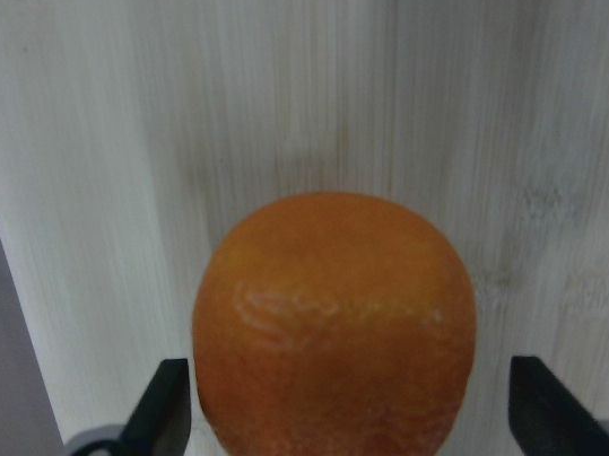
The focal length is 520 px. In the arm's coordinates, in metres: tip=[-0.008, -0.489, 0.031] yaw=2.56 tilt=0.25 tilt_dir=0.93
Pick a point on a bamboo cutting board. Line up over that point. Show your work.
Bamboo cutting board: at (168, 72)
Spot straight below the gripper: (340, 323)
Error right in the picture ≈ -0.050 m
Error up in the picture ≈ 0.088 m
Picture right, in the arm's axes = (cos(yaw), sin(yaw)) = (cos(2.56), sin(2.56)) = (-0.836, 0.549)
Picture up, in the arm's axes = (-sin(yaw), cos(yaw)) = (-0.549, -0.836)
Move = error right * picture right + error up * picture up = -0.050 * (-0.836, 0.549) + 0.088 * (-0.549, -0.836) = (-0.007, -0.101) m
New position = tip + move = (-0.008, -0.489) + (-0.007, -0.101) = (-0.015, -0.590) m
Distance to move = sqrt((-0.007)^2 + (-0.101)^2) = 0.101 m
Lined up before the move (within 0.02 m)? 0.101 >= 0.02, so no
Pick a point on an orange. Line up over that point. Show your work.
Orange: at (335, 321)
Spot straight below the gripper: (340, 323)
Error right in the picture ≈ -0.004 m
Error up in the picture ≈ 0.044 m
Picture right, in the arm's axes = (cos(yaw), sin(yaw)) = (cos(2.56), sin(2.56)) = (-0.836, 0.549)
Picture up, in the arm's axes = (-sin(yaw), cos(yaw)) = (-0.549, -0.836)
Move = error right * picture right + error up * picture up = -0.004 * (-0.836, 0.549) + 0.044 * (-0.549, -0.836) = (-0.021, -0.039) m
New position = tip + move = (-0.008, -0.489) + (-0.021, -0.039) = (-0.029, -0.528) m
Distance to move = sqrt((-0.021)^2 + (-0.039)^2) = 0.044 m
Lined up before the move (within 0.02 m)? 0.044 >= 0.02, so no
